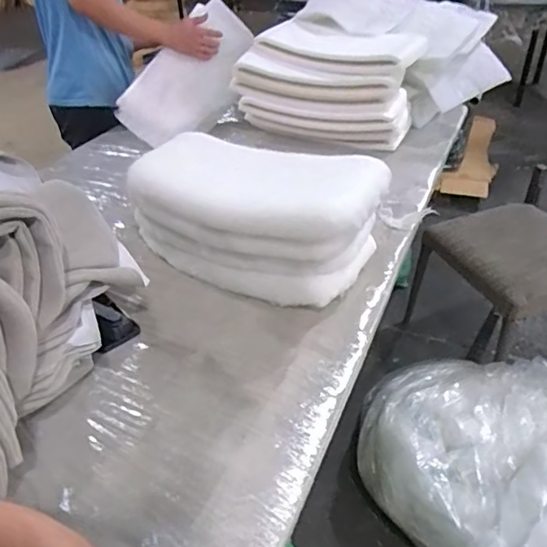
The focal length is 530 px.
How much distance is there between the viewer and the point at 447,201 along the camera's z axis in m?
2.66

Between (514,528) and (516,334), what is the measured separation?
942 millimetres

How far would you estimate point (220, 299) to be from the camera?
39.04 inches

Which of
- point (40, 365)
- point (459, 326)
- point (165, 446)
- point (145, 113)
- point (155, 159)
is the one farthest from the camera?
point (459, 326)

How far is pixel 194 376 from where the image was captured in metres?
0.85

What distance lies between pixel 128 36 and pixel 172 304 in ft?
3.22

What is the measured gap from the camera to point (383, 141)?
1.42m

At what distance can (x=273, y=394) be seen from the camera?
81.7 cm

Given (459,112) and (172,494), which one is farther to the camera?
(459,112)

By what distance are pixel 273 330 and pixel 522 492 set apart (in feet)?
2.29

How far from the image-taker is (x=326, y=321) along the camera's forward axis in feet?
3.08

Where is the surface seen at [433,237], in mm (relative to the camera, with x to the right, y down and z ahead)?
(517, -120, 1708)

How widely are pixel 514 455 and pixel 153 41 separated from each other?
1493mm

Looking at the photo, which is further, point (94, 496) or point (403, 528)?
point (403, 528)

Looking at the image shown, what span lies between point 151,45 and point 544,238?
4.411 ft

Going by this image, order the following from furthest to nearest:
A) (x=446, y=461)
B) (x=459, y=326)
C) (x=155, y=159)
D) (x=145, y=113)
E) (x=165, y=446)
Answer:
(x=459, y=326)
(x=145, y=113)
(x=446, y=461)
(x=155, y=159)
(x=165, y=446)

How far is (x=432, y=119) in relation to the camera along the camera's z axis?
64.81 inches

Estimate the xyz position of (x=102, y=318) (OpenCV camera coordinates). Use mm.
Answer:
(-287, 74, 889)

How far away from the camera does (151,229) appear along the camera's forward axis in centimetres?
104.6

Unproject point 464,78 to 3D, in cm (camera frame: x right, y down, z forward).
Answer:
(54.7, -56.0, 148.5)

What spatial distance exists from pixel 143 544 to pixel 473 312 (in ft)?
5.35

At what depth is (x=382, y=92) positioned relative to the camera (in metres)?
1.35

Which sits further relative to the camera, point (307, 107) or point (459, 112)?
point (459, 112)
